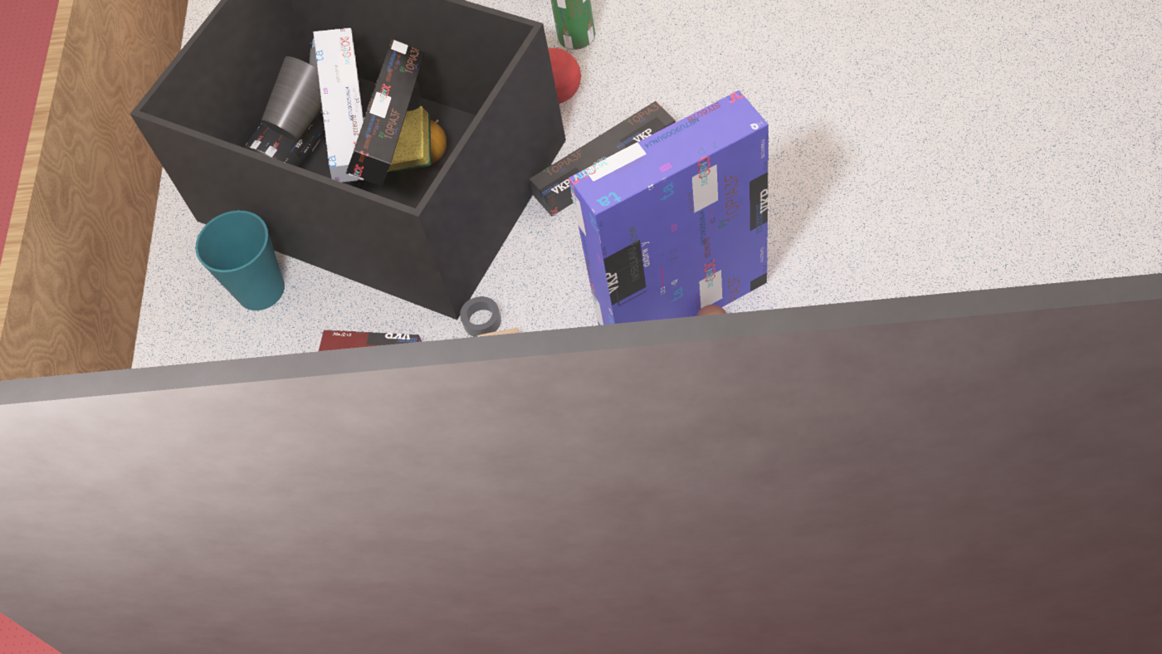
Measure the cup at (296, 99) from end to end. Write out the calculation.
Real size ≈ 9.5 cm
Opposite edges: (283, 135), (310, 64)
Size in the image = √((310 - 283)² + (135 - 64)²) = 76 px
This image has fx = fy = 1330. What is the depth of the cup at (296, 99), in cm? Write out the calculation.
Distance = focal length · real size / size in the image = 1330 · 9.5 / 76 = 166.2 cm
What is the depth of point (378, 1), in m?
1.68
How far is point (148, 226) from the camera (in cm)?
196.0
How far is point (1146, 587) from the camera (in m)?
1.39
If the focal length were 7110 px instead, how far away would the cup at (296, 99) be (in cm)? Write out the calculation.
Distance = focal length · real size / size in the image = 7110 · 9.5 / 76 = 888.8 cm
